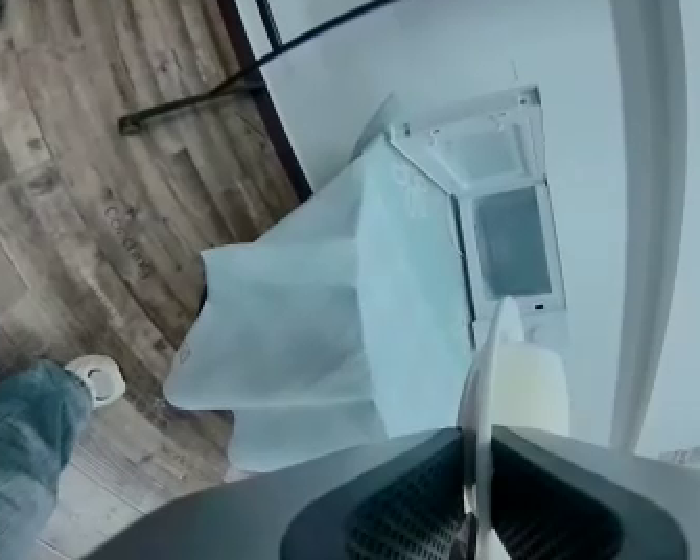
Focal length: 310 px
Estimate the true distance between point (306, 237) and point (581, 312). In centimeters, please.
131.7 centimeters.
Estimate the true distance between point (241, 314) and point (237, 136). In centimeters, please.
94.2 centimeters.
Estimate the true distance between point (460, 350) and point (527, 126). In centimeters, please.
50.2 centimeters.
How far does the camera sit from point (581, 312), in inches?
45.6 inches.
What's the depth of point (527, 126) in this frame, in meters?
0.408 meters.
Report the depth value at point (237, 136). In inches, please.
47.2 inches.
